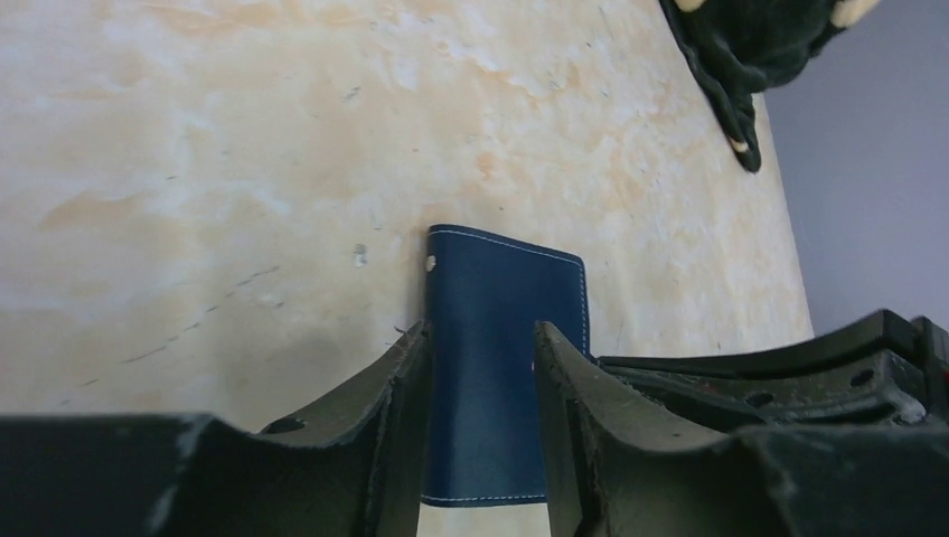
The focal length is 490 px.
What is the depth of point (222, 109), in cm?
15.5
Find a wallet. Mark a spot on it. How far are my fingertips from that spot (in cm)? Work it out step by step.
Where the fingertips would meet: at (482, 331), depth: about 14.9 cm
Wallet: at (505, 284), depth: about 20.6 cm
Ahead = object depth - fingertip depth = 20.6 - 14.9 = 5.7 cm
Right of the fingertips: about 1.0 cm
Down from the fingertips: about -1.2 cm
Distance = sqrt(ahead^2 + right^2 + down^2) = sqrt(5.7^2 + 1.0^2 + (-1.2)^2) = 5.9 cm
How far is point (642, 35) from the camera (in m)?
0.39
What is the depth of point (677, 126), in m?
0.40
